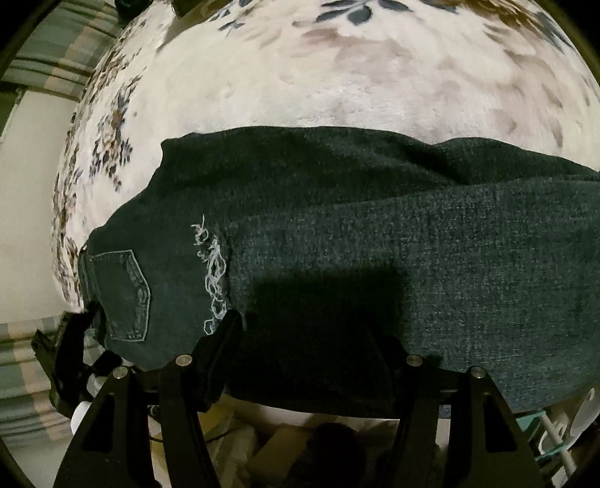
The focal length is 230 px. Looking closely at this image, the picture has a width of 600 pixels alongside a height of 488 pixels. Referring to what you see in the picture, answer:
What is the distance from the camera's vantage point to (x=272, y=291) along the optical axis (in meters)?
0.118

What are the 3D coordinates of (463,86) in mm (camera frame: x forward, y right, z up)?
(81, 94, 95)

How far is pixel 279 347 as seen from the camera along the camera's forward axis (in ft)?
0.387

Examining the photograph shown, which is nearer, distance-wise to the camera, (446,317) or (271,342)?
(446,317)

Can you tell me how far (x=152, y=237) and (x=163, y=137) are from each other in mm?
95

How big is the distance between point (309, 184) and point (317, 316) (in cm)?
6.5

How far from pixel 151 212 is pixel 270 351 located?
141 mm

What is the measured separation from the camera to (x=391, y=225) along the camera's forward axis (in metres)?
0.094

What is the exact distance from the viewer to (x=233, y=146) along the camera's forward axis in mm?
123

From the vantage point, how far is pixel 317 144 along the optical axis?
107 mm

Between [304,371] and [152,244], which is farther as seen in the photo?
[152,244]

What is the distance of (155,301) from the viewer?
16.6 centimetres

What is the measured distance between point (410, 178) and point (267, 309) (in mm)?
97

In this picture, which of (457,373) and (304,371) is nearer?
(457,373)

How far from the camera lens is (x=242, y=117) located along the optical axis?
13.5 centimetres

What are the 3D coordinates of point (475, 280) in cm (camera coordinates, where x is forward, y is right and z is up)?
(8.1, 7.8, -1.3)

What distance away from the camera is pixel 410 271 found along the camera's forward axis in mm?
92

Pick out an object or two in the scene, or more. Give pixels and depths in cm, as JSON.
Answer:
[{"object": "frayed rip", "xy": [214, 270], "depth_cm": 13.5}]
